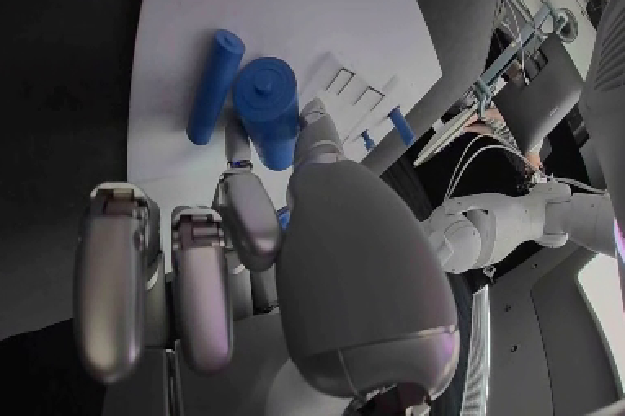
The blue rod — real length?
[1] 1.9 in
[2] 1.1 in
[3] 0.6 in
1
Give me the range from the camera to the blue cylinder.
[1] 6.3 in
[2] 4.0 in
2
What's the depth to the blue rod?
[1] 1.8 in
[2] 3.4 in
2
